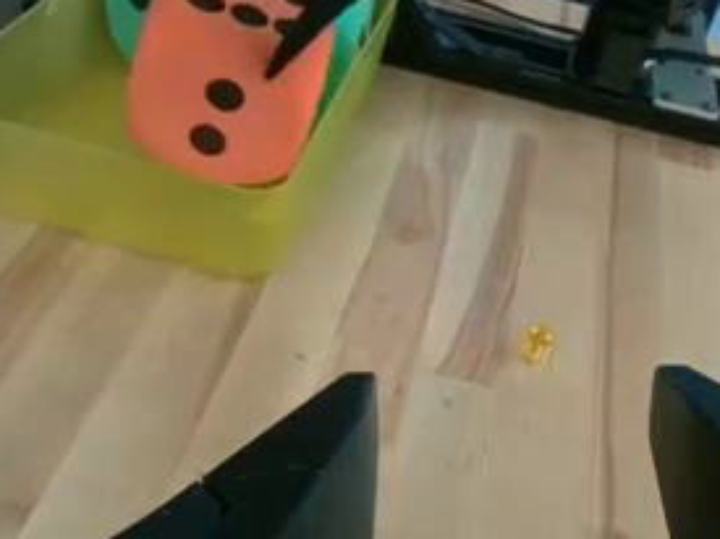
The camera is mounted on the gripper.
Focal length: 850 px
the yellow bin @ x=37, y=160 camera distance (meters) = 0.439
the spot at x=263, y=338 camera range (meters) = 0.430
greater camera distance (the spot at x=443, y=464, the spot at x=247, y=453) = spot at x=443, y=464
the yellow bin @ x=37, y=160–the spot at x=302, y=393 distance (meters) = 0.176
